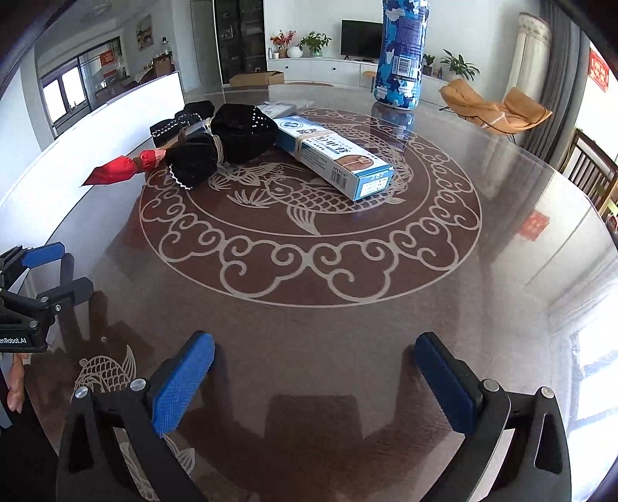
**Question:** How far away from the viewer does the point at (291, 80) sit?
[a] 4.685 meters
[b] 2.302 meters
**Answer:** b

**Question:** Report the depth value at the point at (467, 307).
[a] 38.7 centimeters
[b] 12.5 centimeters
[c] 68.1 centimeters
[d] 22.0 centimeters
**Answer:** b

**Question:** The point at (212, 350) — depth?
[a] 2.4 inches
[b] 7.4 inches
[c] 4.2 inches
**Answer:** c

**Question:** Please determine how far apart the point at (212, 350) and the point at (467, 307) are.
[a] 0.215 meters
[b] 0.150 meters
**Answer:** b

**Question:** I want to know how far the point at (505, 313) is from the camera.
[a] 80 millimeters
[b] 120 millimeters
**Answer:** b

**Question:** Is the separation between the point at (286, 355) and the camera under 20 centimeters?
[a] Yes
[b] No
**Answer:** a

